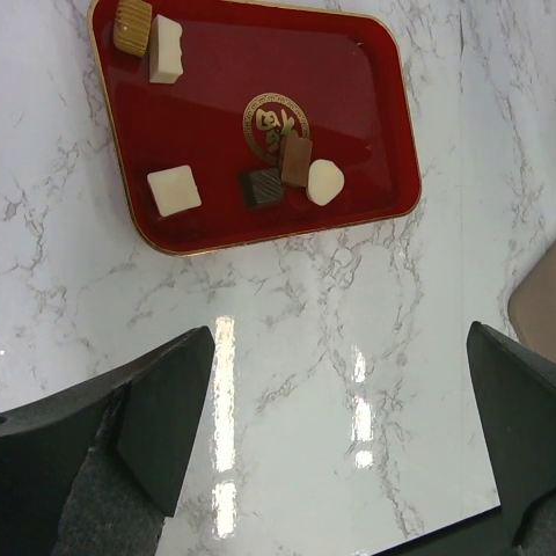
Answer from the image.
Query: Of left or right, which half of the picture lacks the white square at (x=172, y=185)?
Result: Right
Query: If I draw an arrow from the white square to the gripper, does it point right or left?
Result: Right
